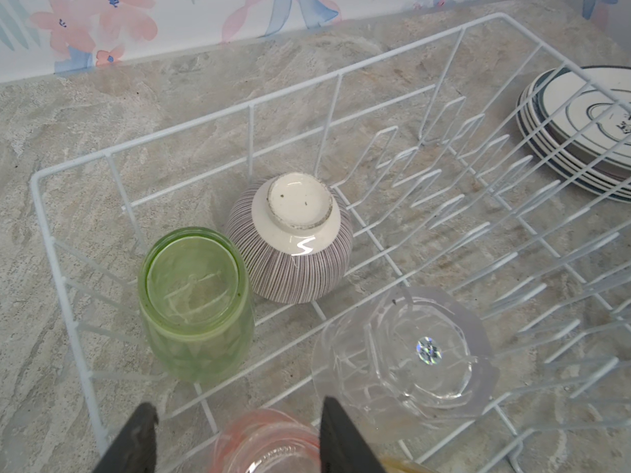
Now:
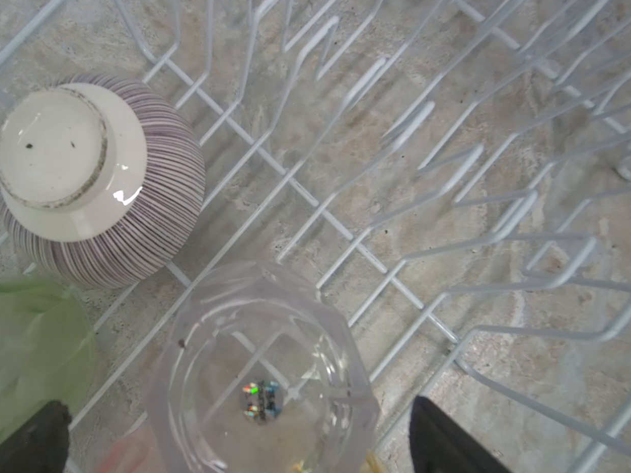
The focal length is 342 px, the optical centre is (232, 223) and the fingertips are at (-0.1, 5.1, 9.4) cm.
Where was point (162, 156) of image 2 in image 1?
[344, 229]
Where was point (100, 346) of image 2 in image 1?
[247, 342]
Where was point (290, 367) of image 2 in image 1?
[447, 339]
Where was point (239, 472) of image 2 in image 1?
[416, 383]
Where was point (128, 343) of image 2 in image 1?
[259, 352]
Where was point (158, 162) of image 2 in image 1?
[343, 232]
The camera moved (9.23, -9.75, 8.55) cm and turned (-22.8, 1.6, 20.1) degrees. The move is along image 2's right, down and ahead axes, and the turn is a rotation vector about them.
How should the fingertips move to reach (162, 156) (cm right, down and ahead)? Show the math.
Match in image 1: (344, 229)
Lens distortion: small
With the camera's turn undone = (344, 229) rotated by (22.8, -1.6, -20.1) degrees = (314, 47)
Shift in x = 314 - 162 = 152 px
Pixels from centre = 314 - 232 = 82 px
Depth = (focal length * move right - pixels from centre * move ahead) / shift = (342 * 9.23 - 82 * 8.55) / 152 = (3156.66 - 701.1) / 152 = 2455.56 / 152 = 16.2 cm
Right of the camera ≈ -3.3 cm
Down from the camera ≈ -3.0 cm
From the fingertips = (right, down, depth) - fingertips = (-3.3, -3.0, 16.2) - (-0.1, 5.1, 9.4) = (-3.2, -8.1, 6.8) cm
Is that point where the fingertips would close? no
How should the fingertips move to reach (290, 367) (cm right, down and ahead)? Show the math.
Match in image 1: (447, 339)
Lens distortion: small
With the camera's turn undone = (447, 339) rotated by (22.8, -1.6, -20.1) degrees = (434, 124)
Shift in y = 124 - 367 = -243 px
Pixels from centre = 124 - 223 = -99 px
Depth = (focal length * move down - pixels from centre * move ahead) / shift = (342 * (-9.75) - (-99) * 8.55) / (-243) = (-3334.5 - (-846.45)) / (-243) = -2488.05 / (-243) = 10.2 cm
Right of the camera ≈ 1.7 cm
Down from the camera ≈ 4.0 cm
From the fingertips = (right, down, depth) - fingertips = (1.7, 4.0, 10.2) - (-0.1, 5.1, 9.4) = (1.8, -1.1, 0.8) cm
Is that point where the fingertips would close? maybe
